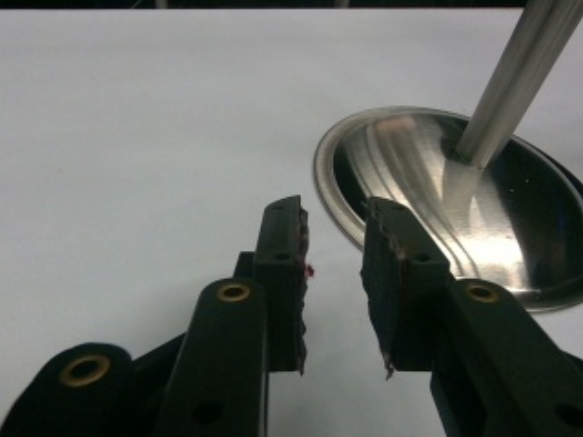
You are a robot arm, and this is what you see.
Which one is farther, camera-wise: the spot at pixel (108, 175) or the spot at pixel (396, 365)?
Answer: Probably the spot at pixel (108, 175).
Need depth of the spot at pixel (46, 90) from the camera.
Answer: About 21.8 centimeters from the camera.
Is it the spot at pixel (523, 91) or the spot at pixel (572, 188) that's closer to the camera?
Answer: The spot at pixel (523, 91) is closest.
